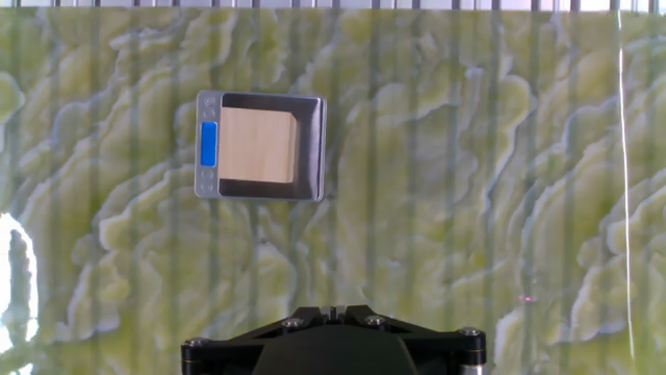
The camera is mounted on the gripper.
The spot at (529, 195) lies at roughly 47.8 cm from the camera.
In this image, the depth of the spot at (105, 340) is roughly 48.1 cm.
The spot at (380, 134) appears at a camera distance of 47.5 cm.
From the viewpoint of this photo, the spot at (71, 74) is 47.2 cm away.
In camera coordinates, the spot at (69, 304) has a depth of 47.9 cm.
